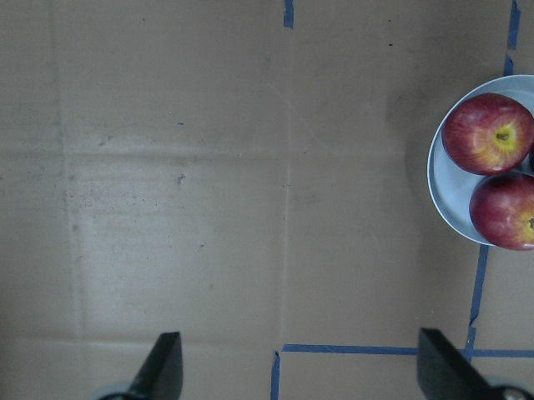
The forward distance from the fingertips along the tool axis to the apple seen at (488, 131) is 0.209 m.
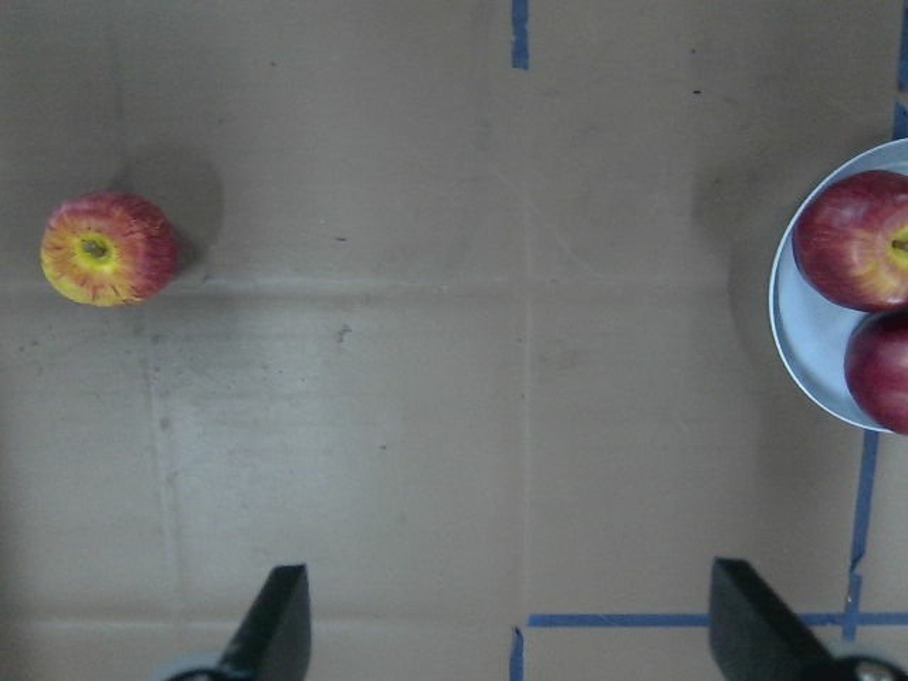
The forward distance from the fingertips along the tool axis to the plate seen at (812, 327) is 0.269 m.
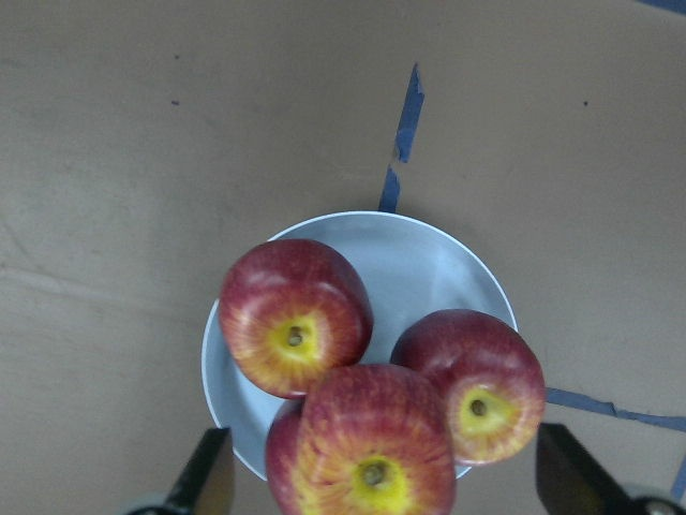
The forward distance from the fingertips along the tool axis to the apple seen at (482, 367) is 0.074 m.
